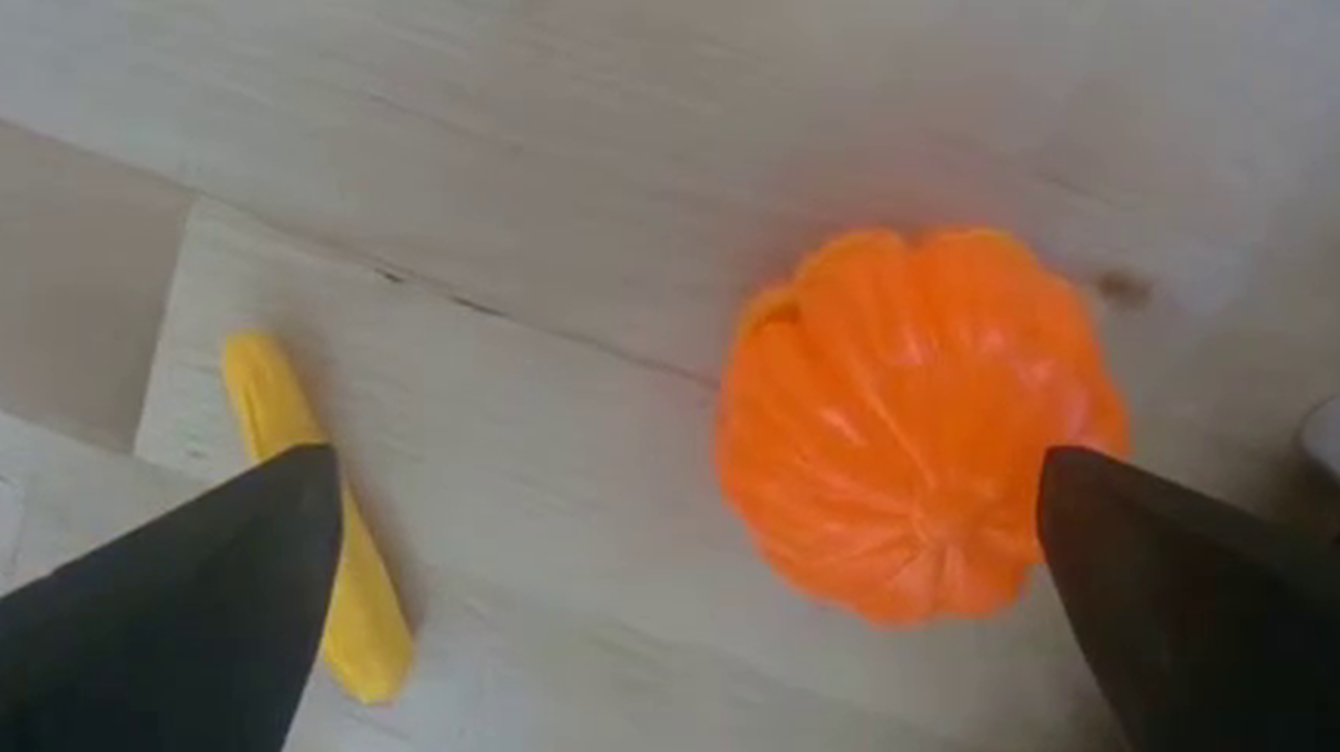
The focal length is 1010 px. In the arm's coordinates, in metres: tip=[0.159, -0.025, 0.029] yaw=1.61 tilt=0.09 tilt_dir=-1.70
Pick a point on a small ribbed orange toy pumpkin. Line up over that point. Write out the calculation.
Small ribbed orange toy pumpkin: pixel (917, 422)
Spot straight below the gripper: (720, 430)
Gap right in the picture ≈ 0.022 m
Gap up in the picture ≈ 0.005 m
Picture right, in the arm's axes = (cos(yaw), sin(yaw)) = (cos(1.61), sin(1.61)) = (-0.039, 0.999)
Picture up, in the arm's axes = (-sin(yaw), cos(yaw)) = (-0.999, -0.039)
Move = gap right × picture right + gap up × picture up = 0.022 × (-0.039, 0.999) + 0.005 × (-0.999, -0.039) = (-0.006, 0.022) m
Goal = tip + move = (0.159, -0.025) + (-0.006, 0.022) = (0.153, -0.003) m
Length of the move = √((-0.006)² + 0.022²) = 0.023 m
Lined up already (within 0.02 m)? 0.023 ≥ 0.02, so no
